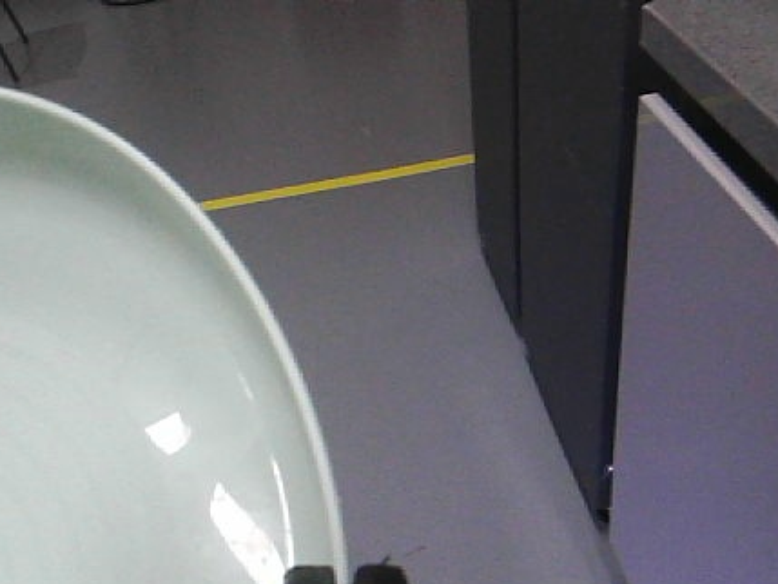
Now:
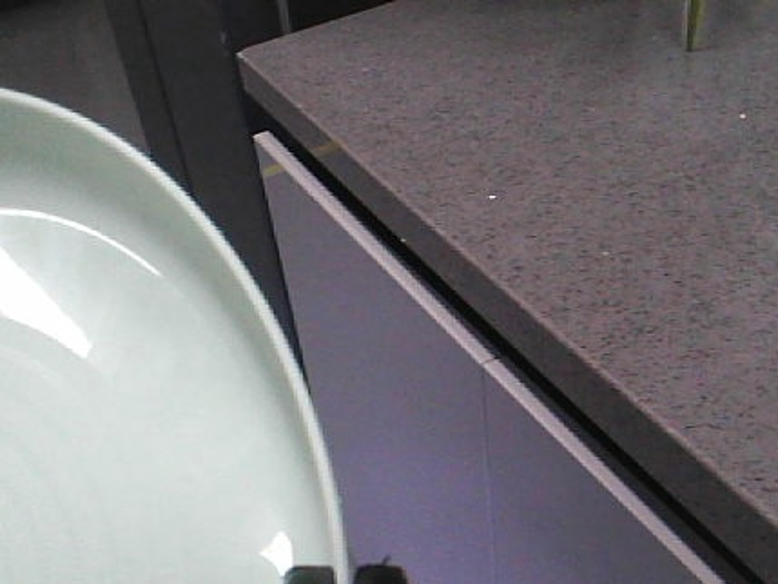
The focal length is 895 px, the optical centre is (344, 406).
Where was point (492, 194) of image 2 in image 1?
out of view
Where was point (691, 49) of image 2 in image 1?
out of view
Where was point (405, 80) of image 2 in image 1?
out of view
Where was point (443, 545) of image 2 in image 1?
[772, 580]
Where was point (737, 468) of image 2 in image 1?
out of view
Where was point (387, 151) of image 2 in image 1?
out of view
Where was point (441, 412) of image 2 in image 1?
out of view
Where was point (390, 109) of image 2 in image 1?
out of view
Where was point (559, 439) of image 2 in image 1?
out of view
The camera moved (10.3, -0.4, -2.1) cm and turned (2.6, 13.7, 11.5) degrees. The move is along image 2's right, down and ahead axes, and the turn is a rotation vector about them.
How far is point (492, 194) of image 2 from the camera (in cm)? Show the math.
Match in image 1: out of view, so can't triangulate
Estimated depth: about 62.3 cm
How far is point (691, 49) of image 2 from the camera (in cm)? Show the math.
Match in image 1: out of view, so can't triangulate
Estimated depth: about 74.8 cm
